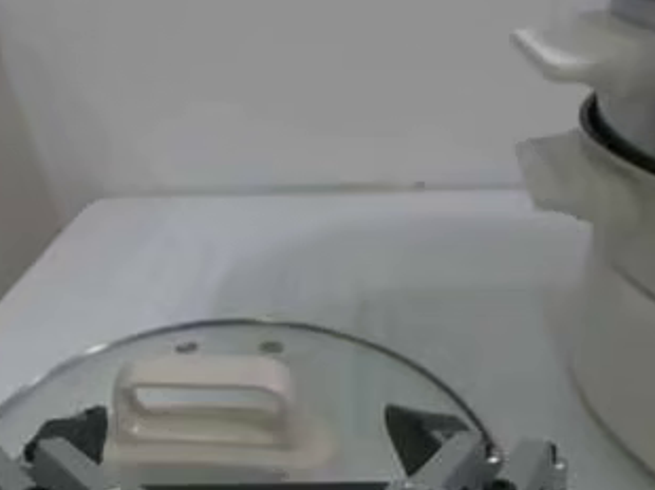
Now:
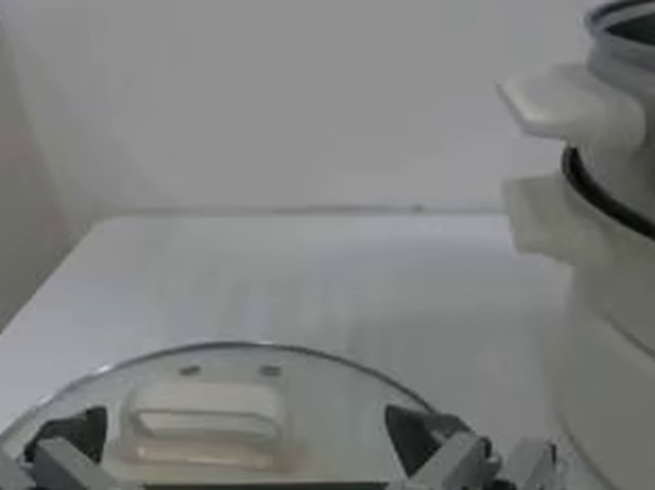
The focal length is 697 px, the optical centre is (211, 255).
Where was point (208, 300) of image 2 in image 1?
[204, 279]
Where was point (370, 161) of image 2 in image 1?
[370, 137]
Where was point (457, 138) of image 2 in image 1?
[459, 111]
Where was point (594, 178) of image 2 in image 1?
[618, 132]
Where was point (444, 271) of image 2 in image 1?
[449, 246]
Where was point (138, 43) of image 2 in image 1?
[129, 16]
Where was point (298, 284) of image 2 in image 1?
[298, 261]
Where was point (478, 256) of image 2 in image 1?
[483, 231]
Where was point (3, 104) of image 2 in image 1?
out of view
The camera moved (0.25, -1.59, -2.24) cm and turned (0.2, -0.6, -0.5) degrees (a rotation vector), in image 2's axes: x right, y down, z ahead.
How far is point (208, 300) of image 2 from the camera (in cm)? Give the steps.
Same point in image 1: (204, 279)
Lens distortion: small
With the camera's turn undone = (204, 279) rotated by (-0.2, 0.6, 0.5) degrees = (211, 281)
Shift in y = 281 − 300 = -19 px
Pixels from centre = 281 − 255 = 26 px
Depth = (focal length × move down − pixels from centre × move ahead) / shift = (697 × (-1.59) − 26 × (-2.24)) / (-19) = (-1108.23 − (-58.24)) / (-19) = -1049.99 / (-19) = 55.3 cm
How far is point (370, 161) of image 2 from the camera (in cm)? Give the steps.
Same point in image 1: (370, 137)
Lens distortion: small
With the camera's turn undone = (370, 137) rotated by (-0.2, 0.6, 0.5) degrees = (379, 141)
Shift in y = 141 − 161 = -20 px
Pixels from centre = 141 − 255 = -114 px
Depth = (focal length × move down − pixels from centre × move ahead) / shift = (697 × (-1.59) − (-114) × (-2.24)) / (-20) = (-1108.23 − 255.36) / (-20) = -1363.59 / (-20) = 68.2 cm
